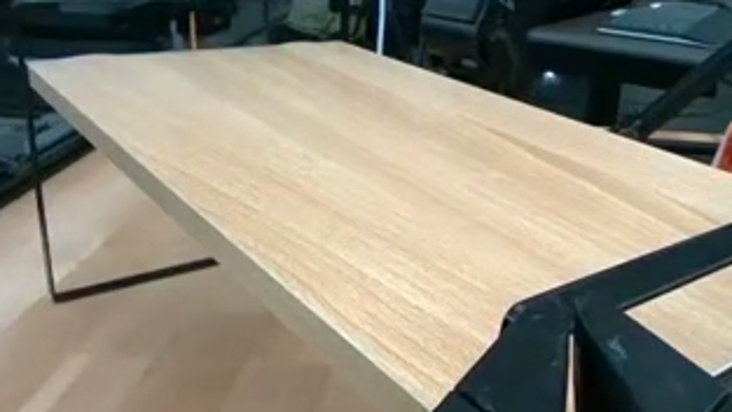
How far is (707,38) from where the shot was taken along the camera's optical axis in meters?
1.13

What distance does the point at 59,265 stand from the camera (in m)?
0.55

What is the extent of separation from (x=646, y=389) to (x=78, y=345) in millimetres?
431

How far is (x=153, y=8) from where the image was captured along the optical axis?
223.1cm

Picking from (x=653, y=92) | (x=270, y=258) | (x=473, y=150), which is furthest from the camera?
(x=653, y=92)

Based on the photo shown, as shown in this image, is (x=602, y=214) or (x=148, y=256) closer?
(x=602, y=214)

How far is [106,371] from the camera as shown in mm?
431

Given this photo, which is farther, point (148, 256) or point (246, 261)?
point (148, 256)

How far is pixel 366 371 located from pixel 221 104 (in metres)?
0.23

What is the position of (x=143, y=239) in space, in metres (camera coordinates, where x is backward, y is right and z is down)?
(-0.587, -0.158, 0.024)

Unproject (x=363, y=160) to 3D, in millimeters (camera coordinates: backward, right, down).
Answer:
(-298, 0, -18)

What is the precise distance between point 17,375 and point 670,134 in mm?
639

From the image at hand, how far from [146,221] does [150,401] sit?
0.778ft

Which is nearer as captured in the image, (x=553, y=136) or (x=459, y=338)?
(x=459, y=338)

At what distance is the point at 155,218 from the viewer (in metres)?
0.62

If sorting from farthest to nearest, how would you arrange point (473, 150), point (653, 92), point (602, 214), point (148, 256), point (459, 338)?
1. point (653, 92)
2. point (148, 256)
3. point (473, 150)
4. point (602, 214)
5. point (459, 338)

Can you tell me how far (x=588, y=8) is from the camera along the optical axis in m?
1.34

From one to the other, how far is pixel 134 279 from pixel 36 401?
0.13 m

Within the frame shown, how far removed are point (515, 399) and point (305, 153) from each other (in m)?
0.24

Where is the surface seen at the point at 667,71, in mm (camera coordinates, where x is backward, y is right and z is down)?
(-1050, 441, -197)

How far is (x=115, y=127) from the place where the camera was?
328 mm

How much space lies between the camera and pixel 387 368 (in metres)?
0.17

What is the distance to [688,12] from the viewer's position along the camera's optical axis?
132.4 centimetres
